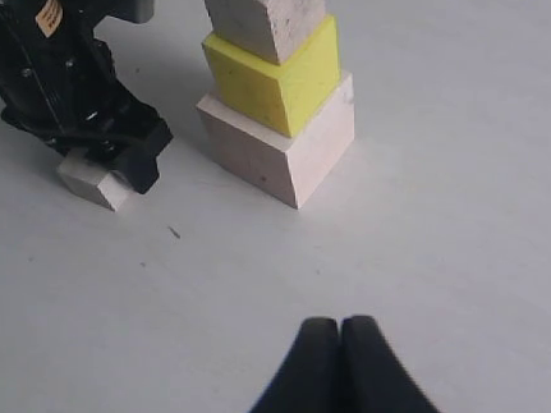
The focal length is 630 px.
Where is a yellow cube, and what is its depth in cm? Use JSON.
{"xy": [278, 95], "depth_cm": 39.0}
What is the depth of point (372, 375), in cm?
9.3
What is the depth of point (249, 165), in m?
0.478
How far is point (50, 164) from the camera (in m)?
0.533
